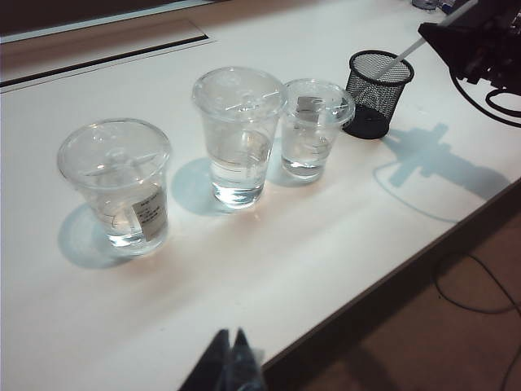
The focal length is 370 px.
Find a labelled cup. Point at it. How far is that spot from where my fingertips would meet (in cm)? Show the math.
Where the fingertips would meet: at (231, 344), depth ≈ 9.5 cm
Labelled cup: at (112, 159), depth ≈ 32.3 cm
Ahead = object depth − fingertip depth = 32.3 − 9.5 = 22.8 cm
Right of the fingertips ≈ -12.6 cm
Down from the fingertips ≈ -7.0 cm
Straight-line distance = √(ahead² + right² + down²) = √(22.8² + (-12.6)² + (-7.0)²) = 27.0 cm
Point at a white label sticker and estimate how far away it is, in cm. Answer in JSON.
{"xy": [151, 212], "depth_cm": 35.7}
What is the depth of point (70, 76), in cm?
60.9
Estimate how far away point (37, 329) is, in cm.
34.2
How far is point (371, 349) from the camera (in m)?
1.105
